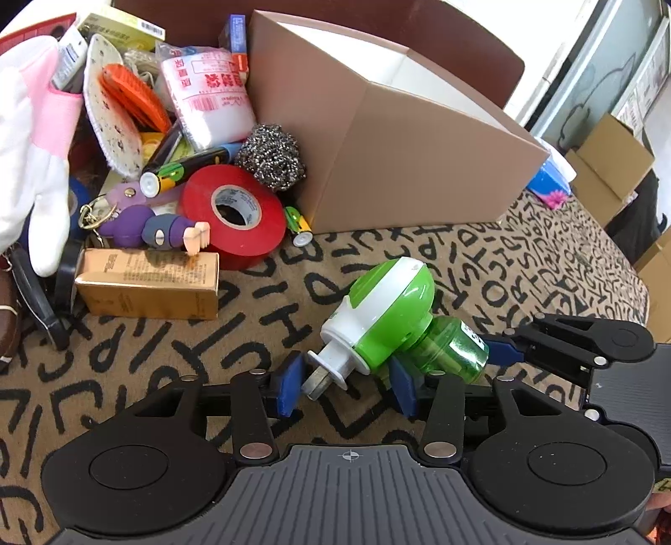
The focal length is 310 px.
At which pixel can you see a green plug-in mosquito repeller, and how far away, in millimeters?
(390,310), 134 millimeters

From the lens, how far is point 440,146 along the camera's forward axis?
200 millimetres

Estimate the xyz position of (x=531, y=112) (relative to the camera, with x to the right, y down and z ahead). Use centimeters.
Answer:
(60.7, -57.0, 79.2)

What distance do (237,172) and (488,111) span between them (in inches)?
12.67

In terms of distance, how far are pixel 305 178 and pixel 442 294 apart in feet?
0.44

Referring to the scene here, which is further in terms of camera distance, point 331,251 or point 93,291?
point 331,251

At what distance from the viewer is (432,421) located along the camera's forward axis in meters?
0.07

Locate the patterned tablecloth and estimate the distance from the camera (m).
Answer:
(545, 268), 0.341 m

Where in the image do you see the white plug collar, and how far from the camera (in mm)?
(331, 369), 135 mm

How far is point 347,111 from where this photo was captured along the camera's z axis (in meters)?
0.16

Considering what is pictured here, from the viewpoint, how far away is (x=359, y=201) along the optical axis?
21.8 centimetres

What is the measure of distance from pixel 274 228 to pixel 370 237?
0.08m

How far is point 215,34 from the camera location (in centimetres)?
28.5

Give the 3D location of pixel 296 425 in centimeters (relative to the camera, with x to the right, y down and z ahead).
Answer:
(-2.5, 6.9, 14.2)

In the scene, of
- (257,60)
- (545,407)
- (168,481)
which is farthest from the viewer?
(257,60)

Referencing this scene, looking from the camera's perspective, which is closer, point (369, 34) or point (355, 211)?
point (355, 211)

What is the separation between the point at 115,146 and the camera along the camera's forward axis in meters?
0.14

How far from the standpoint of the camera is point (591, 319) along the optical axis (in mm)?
152

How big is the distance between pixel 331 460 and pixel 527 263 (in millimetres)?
351

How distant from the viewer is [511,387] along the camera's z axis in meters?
0.09

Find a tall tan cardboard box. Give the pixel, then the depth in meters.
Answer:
(420, 168), 0.213 meters
